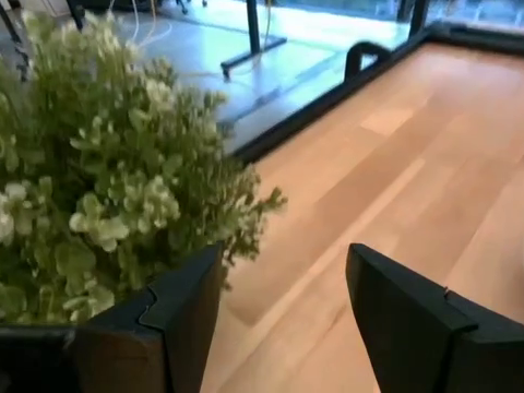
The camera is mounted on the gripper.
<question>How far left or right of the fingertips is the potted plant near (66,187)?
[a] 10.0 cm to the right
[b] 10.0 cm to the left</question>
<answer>[b] 10.0 cm to the left</answer>
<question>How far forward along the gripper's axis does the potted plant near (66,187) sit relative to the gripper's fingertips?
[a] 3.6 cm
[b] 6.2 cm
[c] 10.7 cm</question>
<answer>[b] 6.2 cm</answer>
